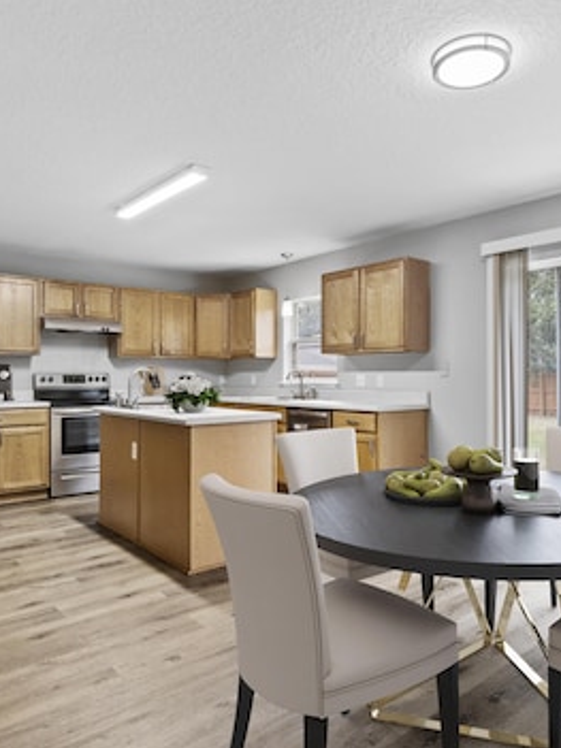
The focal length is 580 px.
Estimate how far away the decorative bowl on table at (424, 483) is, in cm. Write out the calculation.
Endpoints: (384, 485), (463, 485)
True size ≈ 27.1 cm
Size in the image = 463 - 384 = 79 px
Depth = focal length × true size / size in the image = 580 × 27.1 / 79 = 199.0 cm
